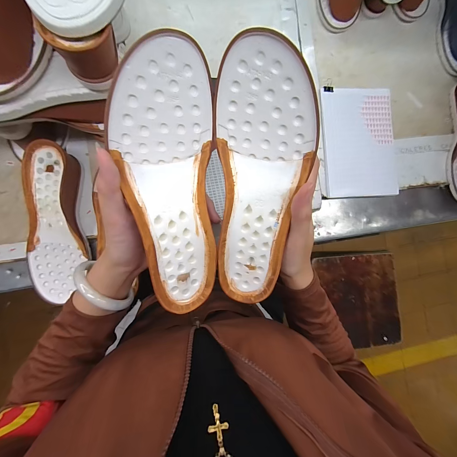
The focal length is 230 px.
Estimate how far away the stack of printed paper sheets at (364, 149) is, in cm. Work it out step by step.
Edge pixels: (358, 88), (358, 197)
True size: about 21.4 cm
Size in pixels = 197 - 88 = 109 px
Depth = focal length * true size / size in pixels = 230 * 21.4 / 109 = 45.2 cm
